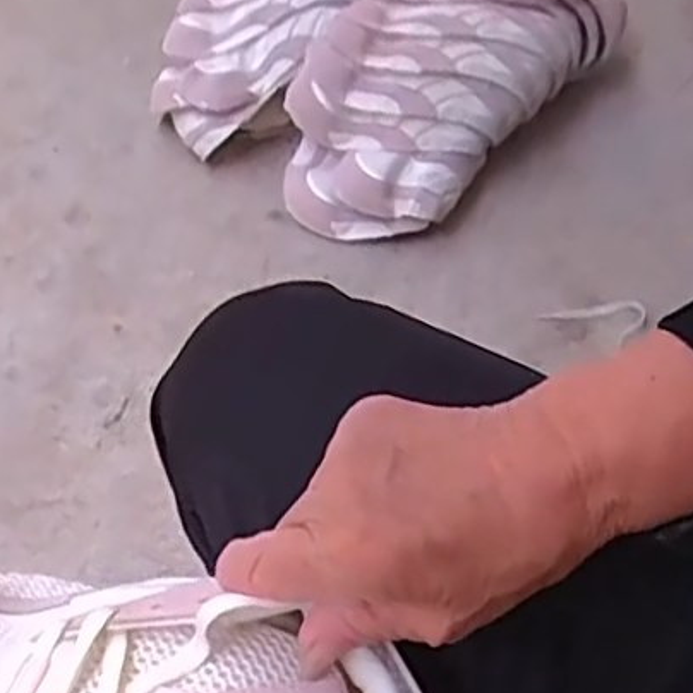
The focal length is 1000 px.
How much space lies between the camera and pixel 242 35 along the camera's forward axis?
102.2cm

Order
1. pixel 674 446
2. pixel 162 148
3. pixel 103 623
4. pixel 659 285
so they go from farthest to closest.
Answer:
pixel 162 148 → pixel 659 285 → pixel 103 623 → pixel 674 446

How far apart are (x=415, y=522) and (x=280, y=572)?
0.045 metres

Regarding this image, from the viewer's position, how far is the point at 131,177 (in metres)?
1.041

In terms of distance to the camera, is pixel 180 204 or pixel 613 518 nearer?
pixel 613 518

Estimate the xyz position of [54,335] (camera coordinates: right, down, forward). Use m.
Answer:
(-0.277, -0.010, 0.949)

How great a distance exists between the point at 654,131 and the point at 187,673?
884mm

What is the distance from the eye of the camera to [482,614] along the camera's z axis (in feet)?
0.983

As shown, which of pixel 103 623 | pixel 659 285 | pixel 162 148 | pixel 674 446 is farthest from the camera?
pixel 162 148

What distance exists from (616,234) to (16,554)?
24.64 inches

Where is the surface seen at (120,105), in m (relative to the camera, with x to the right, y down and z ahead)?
(-0.242, -0.259, 1.078)

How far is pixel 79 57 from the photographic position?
1137 mm

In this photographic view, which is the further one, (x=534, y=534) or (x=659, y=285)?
(x=659, y=285)

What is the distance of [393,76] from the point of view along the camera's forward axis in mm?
965

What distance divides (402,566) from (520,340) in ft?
2.155

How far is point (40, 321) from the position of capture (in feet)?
3.134

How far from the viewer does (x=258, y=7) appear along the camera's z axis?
3.348 ft

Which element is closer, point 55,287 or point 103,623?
point 103,623

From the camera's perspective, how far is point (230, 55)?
3.353ft

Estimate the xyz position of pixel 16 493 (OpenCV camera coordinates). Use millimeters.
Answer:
(-288, 128, 870)

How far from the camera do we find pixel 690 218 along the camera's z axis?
0.975 meters

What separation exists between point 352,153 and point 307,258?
0.114 metres

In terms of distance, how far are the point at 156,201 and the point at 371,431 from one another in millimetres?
759
